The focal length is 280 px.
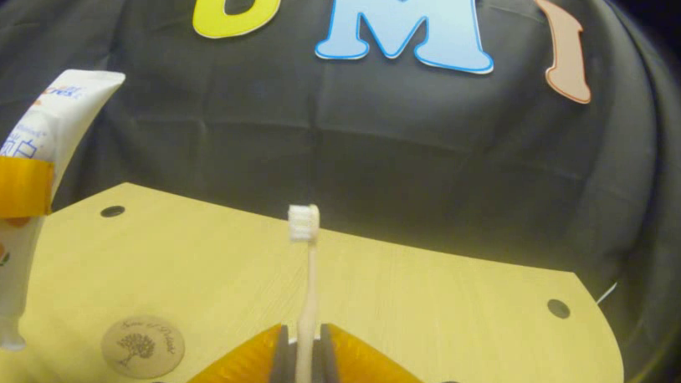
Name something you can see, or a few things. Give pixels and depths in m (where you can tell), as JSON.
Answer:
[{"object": "coaster", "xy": [142, 346], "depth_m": 0.163}, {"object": "toothbrush", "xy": [307, 335]}]

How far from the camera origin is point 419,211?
1.765 feet

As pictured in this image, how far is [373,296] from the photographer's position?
0.319 meters

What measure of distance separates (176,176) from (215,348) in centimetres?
63.1

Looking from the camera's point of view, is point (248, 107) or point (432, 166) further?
point (248, 107)

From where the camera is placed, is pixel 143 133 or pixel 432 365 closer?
pixel 432 365

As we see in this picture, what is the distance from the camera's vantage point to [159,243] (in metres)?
0.343

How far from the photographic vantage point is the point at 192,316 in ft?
0.748

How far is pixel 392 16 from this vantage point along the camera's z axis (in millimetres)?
437

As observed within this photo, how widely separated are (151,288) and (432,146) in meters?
0.528

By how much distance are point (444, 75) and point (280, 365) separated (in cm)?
54.0

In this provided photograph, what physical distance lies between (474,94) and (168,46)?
0.801 meters

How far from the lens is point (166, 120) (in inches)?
24.54

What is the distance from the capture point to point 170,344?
7.07 inches

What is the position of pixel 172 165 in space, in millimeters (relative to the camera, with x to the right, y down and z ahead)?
(-474, -94, 663)

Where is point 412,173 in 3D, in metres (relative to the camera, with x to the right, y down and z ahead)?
(0.142, -0.042, 0.521)

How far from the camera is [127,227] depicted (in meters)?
0.361
